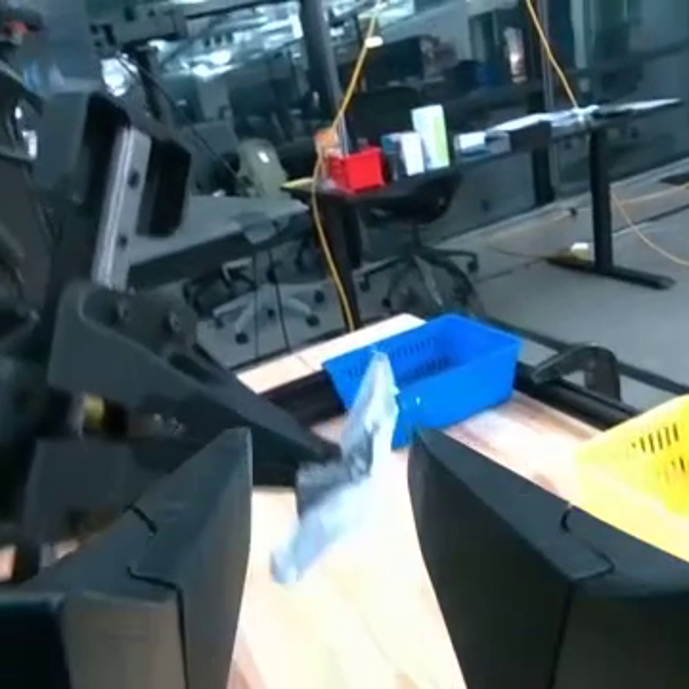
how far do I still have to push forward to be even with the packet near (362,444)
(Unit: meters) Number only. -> 0.033
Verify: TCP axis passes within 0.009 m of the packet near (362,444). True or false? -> false
